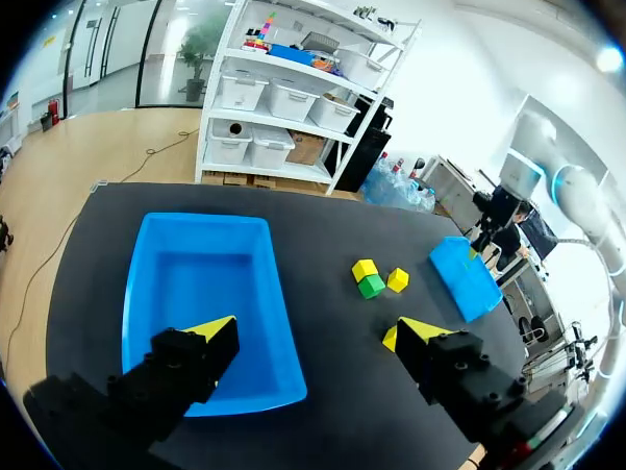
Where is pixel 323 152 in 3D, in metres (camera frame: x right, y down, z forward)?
(0.095, -0.768, 1.947)

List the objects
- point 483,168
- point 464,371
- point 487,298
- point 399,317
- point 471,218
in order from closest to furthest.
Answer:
point 464,371
point 399,317
point 487,298
point 471,218
point 483,168

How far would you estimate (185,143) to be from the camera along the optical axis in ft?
5.336

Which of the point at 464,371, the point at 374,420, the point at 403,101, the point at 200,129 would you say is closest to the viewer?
the point at 464,371

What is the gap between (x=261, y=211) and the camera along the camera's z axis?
409 mm

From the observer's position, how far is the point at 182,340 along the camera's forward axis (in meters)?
0.065

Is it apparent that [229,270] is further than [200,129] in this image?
No

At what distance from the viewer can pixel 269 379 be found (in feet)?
0.711

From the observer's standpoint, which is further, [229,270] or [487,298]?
[487,298]

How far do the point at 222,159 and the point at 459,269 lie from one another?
1.490 metres

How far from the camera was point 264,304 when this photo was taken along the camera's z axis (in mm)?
260

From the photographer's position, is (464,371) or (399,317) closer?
(464,371)

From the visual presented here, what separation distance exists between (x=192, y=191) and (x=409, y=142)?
7.953 ft

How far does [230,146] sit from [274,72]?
72.3cm

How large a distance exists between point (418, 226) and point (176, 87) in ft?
9.674

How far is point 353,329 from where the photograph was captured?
0.309 meters

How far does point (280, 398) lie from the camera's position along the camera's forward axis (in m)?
0.155

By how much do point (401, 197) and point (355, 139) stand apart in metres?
0.627

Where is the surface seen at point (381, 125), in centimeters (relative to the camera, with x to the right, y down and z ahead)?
(58.2, -93.9, 164.6)

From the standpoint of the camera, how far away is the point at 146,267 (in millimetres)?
213

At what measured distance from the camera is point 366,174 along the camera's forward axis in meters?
1.985

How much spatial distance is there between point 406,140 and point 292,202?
2228 millimetres

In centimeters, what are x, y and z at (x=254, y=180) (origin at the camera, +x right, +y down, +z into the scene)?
(-44.8, -41.7, 161.1)
